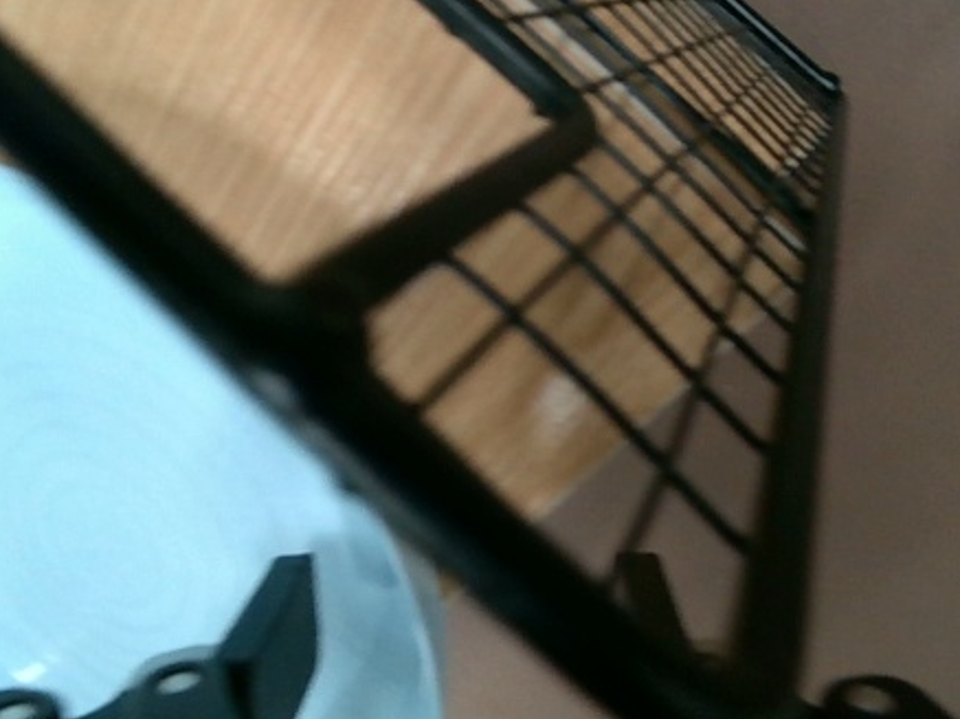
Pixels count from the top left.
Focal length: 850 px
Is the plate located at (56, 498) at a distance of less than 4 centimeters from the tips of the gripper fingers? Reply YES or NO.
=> NO
